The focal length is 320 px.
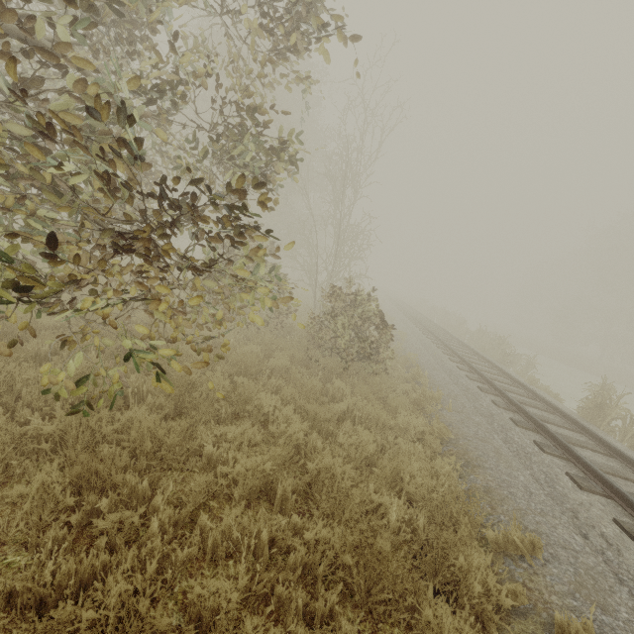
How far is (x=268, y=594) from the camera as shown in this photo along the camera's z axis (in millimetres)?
2799

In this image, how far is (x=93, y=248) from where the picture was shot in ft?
9.75

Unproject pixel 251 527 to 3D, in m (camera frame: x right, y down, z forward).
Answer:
(-0.64, 2.03, 3.06)

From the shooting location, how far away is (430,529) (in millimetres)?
3814

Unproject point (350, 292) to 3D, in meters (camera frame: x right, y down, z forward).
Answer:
(0.84, -0.61, 8.01)

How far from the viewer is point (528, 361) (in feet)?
52.7

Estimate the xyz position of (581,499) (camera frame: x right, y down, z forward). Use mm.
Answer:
(3830, 2642, 4582)

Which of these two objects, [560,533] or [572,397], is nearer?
[560,533]

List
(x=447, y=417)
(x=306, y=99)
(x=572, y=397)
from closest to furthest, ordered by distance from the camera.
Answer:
(x=447, y=417) → (x=572, y=397) → (x=306, y=99)

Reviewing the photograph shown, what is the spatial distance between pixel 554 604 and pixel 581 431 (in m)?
6.10

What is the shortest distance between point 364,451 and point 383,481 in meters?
0.62

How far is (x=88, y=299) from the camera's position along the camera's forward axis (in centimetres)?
272

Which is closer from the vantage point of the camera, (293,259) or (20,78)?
(20,78)

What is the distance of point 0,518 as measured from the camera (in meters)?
2.60

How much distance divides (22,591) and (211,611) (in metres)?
1.23

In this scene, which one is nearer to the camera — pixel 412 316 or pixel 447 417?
pixel 447 417

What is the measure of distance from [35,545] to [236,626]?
68.9 inches

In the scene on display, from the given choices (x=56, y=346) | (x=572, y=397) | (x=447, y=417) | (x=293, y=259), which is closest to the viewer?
(x=56, y=346)

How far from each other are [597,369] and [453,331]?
650 inches

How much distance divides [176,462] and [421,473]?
133 inches

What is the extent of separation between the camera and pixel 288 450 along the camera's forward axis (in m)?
4.09

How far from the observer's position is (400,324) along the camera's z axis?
62.4ft
